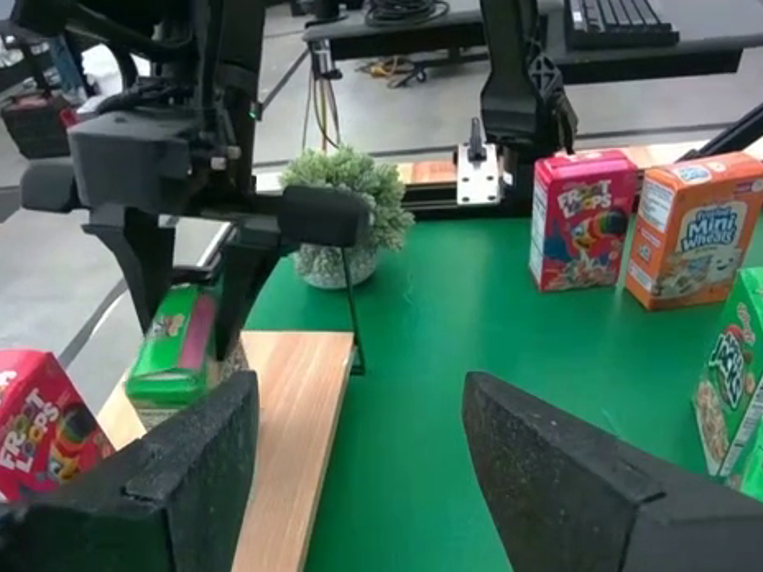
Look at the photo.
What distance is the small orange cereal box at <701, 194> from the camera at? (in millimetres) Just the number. 405
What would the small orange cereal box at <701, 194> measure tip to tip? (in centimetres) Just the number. 13
